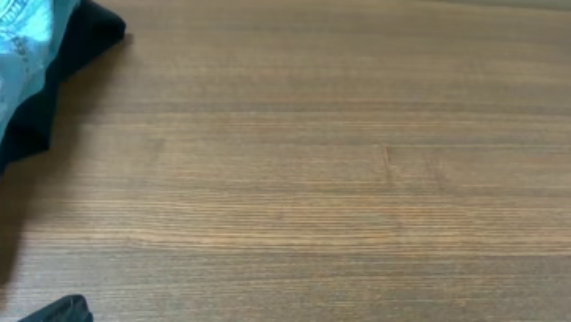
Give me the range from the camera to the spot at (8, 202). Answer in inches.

13.3 inches

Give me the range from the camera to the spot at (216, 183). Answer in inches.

13.8 inches

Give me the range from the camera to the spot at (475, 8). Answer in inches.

22.6 inches

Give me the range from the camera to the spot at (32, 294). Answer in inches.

11.3 inches

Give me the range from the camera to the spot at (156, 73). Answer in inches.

17.8 inches

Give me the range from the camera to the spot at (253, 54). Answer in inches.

18.9 inches

